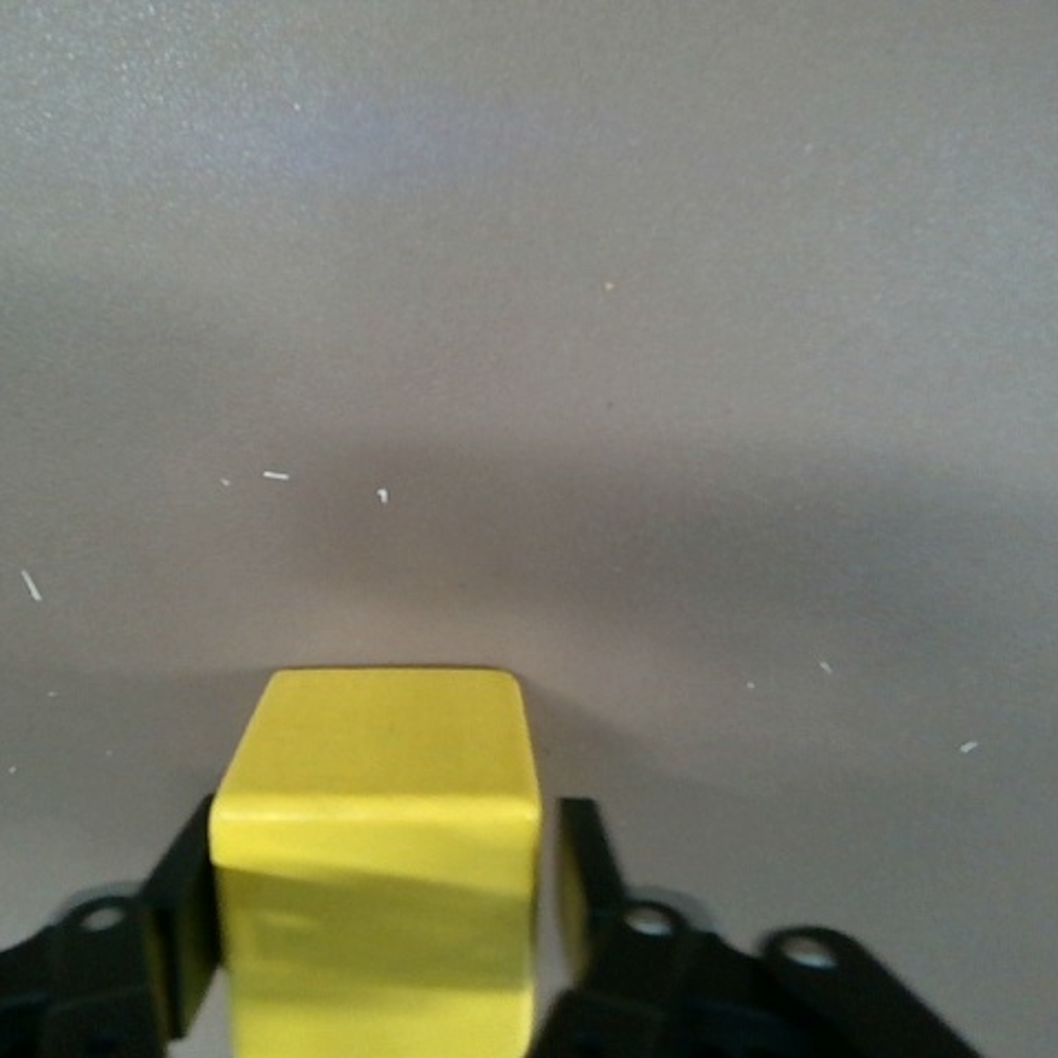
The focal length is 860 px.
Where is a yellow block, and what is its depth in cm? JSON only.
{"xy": [378, 805], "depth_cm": 12.8}
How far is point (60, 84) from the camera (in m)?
0.14
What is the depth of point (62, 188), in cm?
14.9
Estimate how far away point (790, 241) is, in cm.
15.1
